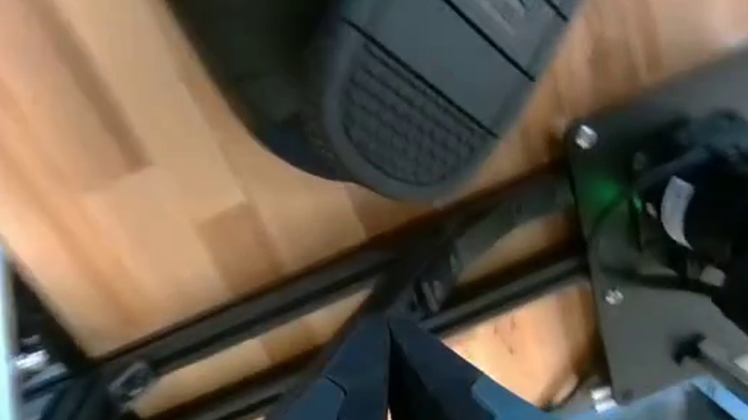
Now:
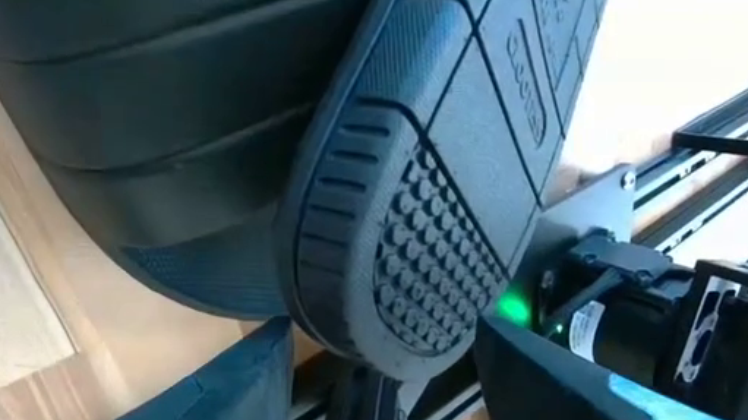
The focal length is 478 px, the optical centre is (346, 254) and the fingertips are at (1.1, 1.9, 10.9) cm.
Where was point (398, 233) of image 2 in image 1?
[358, 96]
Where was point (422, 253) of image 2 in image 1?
[382, 110]
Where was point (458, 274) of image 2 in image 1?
[427, 128]
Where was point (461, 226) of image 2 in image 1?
[423, 94]
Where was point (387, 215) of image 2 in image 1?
[346, 86]
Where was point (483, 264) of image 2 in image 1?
[457, 120]
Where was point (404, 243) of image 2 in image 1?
[364, 103]
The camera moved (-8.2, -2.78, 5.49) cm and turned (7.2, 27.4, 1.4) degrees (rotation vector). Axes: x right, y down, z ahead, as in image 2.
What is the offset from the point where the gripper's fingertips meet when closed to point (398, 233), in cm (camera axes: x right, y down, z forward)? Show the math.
Match in image 1: (358, 96)
Lens distortion: small
Without the rotation = (358, 96) rotated by (-7.2, -27.4, -1.4) degrees = (113, 150)
Disparity in x = 113 − 398 = -285 px
Pixels from centre = 113 − 346 = -233 px
Depth = (focal length × move right − pixels from centre × move ahead) / disparity = (478 × (-8.2) − (-233) × 5.49) / (-285) = (-3919.6 − (-1279.17)) / (-285) = -2640.43 / (-285) = 9.3 cm
Right of the camera = (x − centre x) × depth / focal length = (398 − 346) × 9.3 / 478 = 1.0 cm
Down from the camera = (y − centre y) × depth / focal length = (233 − 254) × 9.3 / 478 = -0.4 cm
From the fingertips = (right, down, depth) − fingertips = (1.0, -0.4, 9.3) − (1.1, 1.9, 10.9) = (-0.1, -2.3, -1.6) cm
Is that point where the fingertips would close? no
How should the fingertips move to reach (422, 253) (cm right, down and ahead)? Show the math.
Match in image 1: (382, 110)
Lens distortion: small
Without the rotation = (382, 110) rotated by (-7.2, -27.4, -1.4) degrees = (141, 167)
Disparity in x = 141 − 422 = -281 px
Pixels from centre = 141 − 346 = -205 px
Depth = (focal length × move right − pixels from centre × move ahead) / disparity = (478 × (-8.2) − (-205) × 5.49) / (-281) = (-3919.6 − (-1125.45)) / (-281) = -2794.15 / (-281) = 9.9 cm
Right of the camera = (x − centre x) × depth / focal length = (422 − 346) × 9.9 / 478 = 1.6 cm
Down from the camera = (y − centre y) × depth / focal length = (253 − 254) × 9.9 / 478 = 0.0 cm
From the fingertips = (right, down, depth) − fingertips = (1.6, 0.0, 9.9) − (1.1, 1.9, 10.9) = (0.5, -1.9, -1.0) cm
Is that point where the fingertips would close? no
